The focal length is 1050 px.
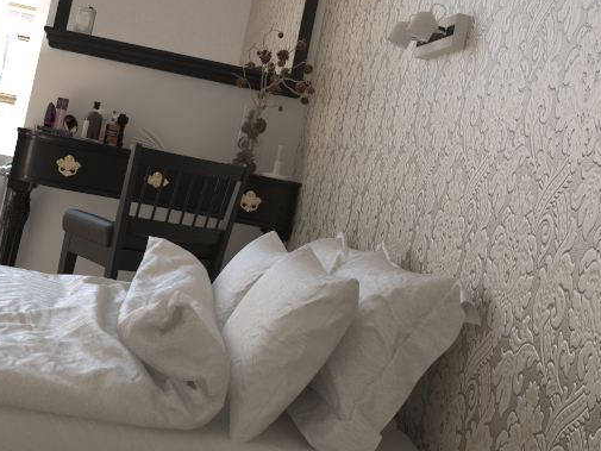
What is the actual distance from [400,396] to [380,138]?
44.4 inches

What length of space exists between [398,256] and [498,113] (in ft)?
2.00

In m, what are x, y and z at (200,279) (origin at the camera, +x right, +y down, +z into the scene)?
(-0.24, 0.13, 2.57)

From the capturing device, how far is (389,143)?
2.70 metres

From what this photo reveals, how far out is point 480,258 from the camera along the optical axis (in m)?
1.84

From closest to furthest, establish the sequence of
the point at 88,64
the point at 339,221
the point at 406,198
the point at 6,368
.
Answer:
the point at 6,368
the point at 406,198
the point at 339,221
the point at 88,64

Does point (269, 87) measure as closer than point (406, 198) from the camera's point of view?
No

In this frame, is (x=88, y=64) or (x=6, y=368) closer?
(x=6, y=368)

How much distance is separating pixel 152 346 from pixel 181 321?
6cm

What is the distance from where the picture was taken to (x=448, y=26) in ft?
7.30

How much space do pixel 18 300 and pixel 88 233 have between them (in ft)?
3.79

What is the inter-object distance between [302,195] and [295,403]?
2.11 meters

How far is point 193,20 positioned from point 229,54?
204 mm

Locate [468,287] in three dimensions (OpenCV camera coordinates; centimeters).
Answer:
(29, 11, 188)

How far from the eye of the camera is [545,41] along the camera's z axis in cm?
170

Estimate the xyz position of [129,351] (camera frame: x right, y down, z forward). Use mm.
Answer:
(-292, 212, 1826)

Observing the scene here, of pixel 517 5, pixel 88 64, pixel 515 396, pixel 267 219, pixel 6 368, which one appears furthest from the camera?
pixel 88 64

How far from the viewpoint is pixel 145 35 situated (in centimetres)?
430

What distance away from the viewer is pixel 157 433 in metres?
1.73

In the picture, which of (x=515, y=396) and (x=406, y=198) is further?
(x=406, y=198)

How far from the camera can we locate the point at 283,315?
181cm

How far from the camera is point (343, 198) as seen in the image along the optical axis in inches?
126

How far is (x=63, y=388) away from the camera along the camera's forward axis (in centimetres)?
170
